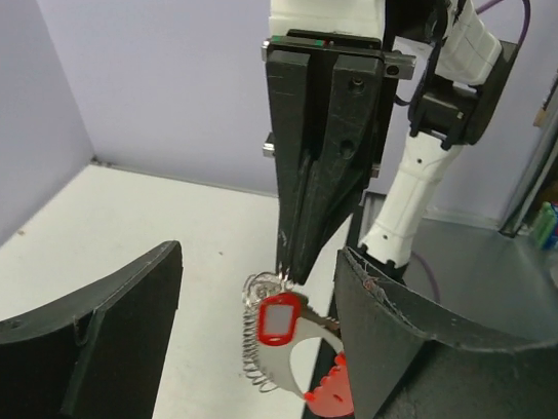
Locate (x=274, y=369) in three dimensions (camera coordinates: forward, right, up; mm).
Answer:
(263, -3, -104)

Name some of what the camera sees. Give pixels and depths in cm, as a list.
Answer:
- thin green strip [300, 41]: 20.2 cm

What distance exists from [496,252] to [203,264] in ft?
1.906

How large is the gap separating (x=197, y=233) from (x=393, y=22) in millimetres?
661

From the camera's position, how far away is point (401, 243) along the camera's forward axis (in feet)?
1.887

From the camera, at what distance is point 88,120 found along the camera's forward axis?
3.353 ft

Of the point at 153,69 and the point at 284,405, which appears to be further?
the point at 153,69

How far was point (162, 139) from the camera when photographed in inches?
39.07

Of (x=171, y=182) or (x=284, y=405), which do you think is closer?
(x=284, y=405)

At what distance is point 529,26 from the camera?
0.627m

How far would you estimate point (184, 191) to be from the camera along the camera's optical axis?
0.961 meters

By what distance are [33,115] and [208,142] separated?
1.273 feet

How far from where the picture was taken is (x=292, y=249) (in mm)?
221

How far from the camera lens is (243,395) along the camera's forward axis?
23.88 inches

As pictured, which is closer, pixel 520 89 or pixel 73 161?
pixel 520 89

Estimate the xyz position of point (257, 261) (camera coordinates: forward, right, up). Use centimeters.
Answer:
(79.8, -4.2, -10.2)

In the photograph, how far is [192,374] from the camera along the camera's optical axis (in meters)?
0.632

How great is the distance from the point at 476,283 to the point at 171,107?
28.94 inches
